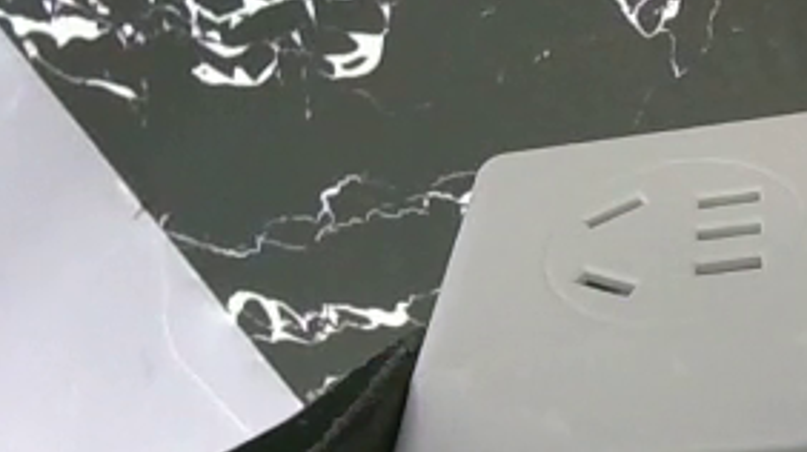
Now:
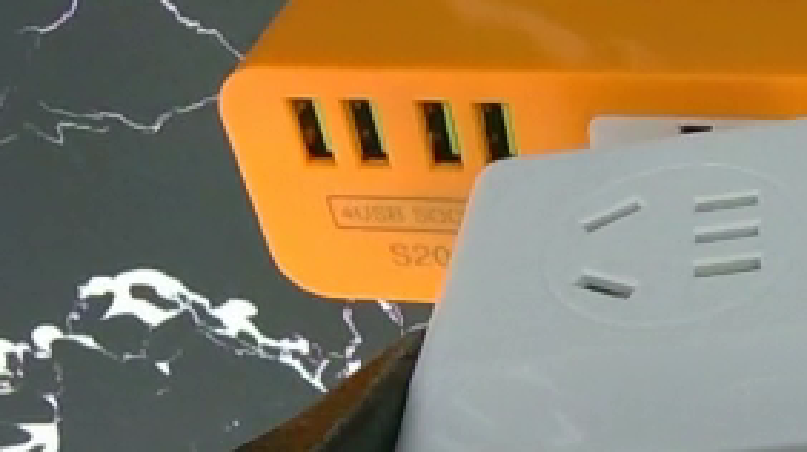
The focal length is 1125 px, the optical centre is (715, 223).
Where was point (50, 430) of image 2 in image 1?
[376, 42]
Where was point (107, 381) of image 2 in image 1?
out of view
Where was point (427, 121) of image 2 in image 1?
out of view
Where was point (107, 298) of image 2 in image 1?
out of view
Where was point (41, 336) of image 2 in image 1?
out of view
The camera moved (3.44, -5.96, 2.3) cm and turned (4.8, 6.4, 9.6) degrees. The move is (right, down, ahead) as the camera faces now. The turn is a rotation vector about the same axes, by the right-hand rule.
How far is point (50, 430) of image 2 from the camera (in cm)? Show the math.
Same point in image 1: (376, 42)
Lens distortion: too large to triangulate
Depth by eye ≈ 28.8 cm
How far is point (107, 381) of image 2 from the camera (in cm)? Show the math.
Same point in image 1: out of view, so can't triangulate
Depth by eye ≈ 27.3 cm
